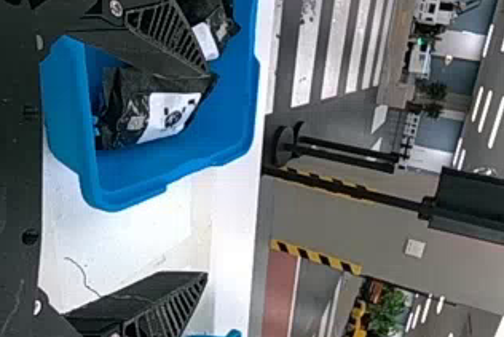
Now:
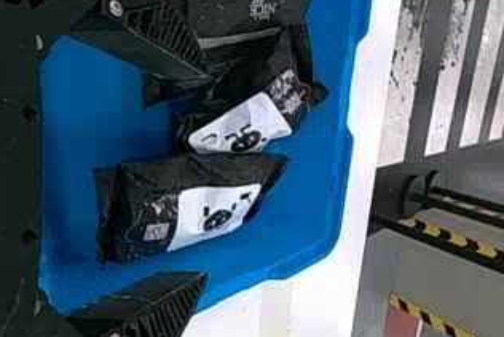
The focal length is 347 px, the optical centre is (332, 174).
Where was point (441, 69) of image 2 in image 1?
[301, 23]
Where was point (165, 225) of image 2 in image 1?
[141, 118]
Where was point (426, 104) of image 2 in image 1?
[290, 58]
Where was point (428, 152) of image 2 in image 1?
[294, 104]
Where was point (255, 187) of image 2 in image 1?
[197, 96]
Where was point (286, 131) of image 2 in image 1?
[215, 54]
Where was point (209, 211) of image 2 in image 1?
[168, 111]
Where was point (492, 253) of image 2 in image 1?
[352, 184]
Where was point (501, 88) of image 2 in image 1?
[354, 45]
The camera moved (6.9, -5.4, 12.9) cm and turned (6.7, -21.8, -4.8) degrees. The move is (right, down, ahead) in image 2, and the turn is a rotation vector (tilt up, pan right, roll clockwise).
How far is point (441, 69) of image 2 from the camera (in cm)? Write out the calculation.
In image 1: (301, 23)
Lens distortion: small
With the camera's turn undone = (301, 23) rotated by (-6.7, 21.8, 4.8) degrees = (446, 67)
Shift in x = 446 - 441 = 5 px, too small to triangulate
Depth by eye ≈ 238.5 cm
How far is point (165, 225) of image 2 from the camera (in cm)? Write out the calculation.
In image 1: (141, 118)
Lens distortion: small
With the camera's turn undone = (141, 118) rotated by (-6.7, 21.8, 4.8) degrees = (293, 155)
Shift in x = 293 - 165 = 128 px
Pixels from centre = 293 - 332 = -39 px
Depth = (focal length * move right - pixels from centre * move ahead) / shift = (347 * 6.9 - (-39) * 12.9) / 128 = (2394.3 - (-503.1)) / 128 = 2897.4 / 128 = 22.6 cm
